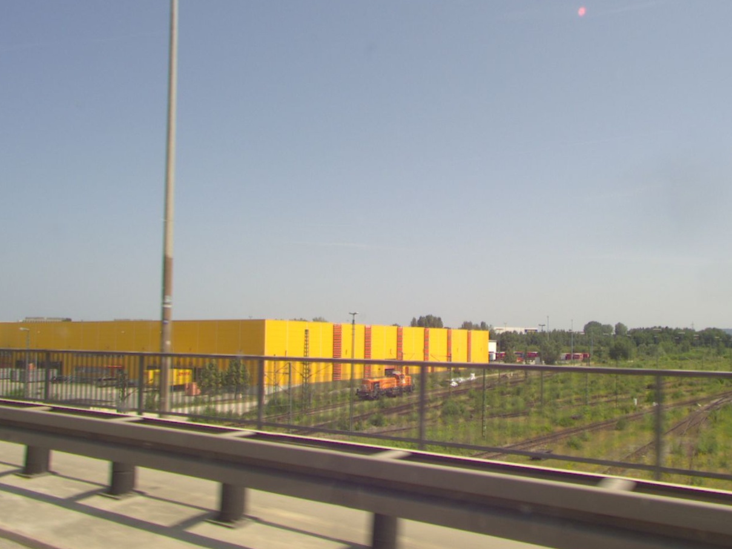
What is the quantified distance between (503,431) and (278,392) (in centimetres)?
6030

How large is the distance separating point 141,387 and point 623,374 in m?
7.10

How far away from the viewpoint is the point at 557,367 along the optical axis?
5.58m

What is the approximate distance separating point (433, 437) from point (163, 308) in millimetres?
49966

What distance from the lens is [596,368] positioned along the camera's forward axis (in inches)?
212

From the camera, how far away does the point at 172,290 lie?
31.7 ft

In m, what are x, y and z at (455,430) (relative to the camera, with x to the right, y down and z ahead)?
(9.65, 16.00, 62.00)

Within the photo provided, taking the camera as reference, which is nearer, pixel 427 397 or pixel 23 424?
pixel 23 424

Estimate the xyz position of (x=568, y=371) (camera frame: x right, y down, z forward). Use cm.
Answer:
(195, 90, 549)

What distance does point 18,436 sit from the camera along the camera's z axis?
5417 mm

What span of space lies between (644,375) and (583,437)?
2371 inches

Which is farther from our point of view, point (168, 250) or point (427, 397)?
point (168, 250)

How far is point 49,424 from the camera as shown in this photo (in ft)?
16.6

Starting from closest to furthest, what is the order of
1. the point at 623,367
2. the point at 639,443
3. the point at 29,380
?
the point at 623,367
the point at 29,380
the point at 639,443

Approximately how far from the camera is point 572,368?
5.49 metres

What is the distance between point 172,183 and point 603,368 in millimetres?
7235

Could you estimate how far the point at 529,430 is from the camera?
6521 centimetres

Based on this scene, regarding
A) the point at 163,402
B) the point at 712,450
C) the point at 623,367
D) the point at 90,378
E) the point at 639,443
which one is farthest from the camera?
the point at 639,443

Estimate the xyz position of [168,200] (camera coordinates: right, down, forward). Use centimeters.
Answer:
(-306, -110, 973)

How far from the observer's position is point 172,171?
387 inches

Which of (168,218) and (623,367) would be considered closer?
(623,367)

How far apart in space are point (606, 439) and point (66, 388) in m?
60.4

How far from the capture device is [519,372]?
5.92 metres
